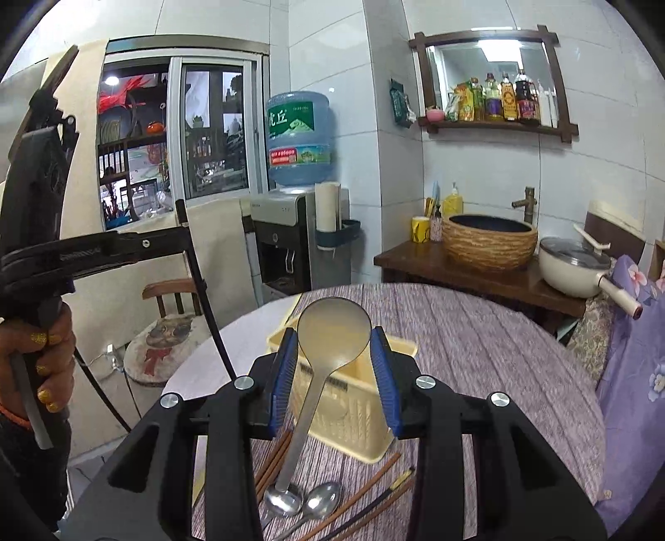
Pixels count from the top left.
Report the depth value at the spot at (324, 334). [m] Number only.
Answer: 0.126
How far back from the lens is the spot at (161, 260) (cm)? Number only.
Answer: 81.6
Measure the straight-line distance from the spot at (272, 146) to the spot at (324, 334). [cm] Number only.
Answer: 93.4
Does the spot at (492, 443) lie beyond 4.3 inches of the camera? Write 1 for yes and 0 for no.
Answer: 0
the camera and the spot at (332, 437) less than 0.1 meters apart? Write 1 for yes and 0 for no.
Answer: 0
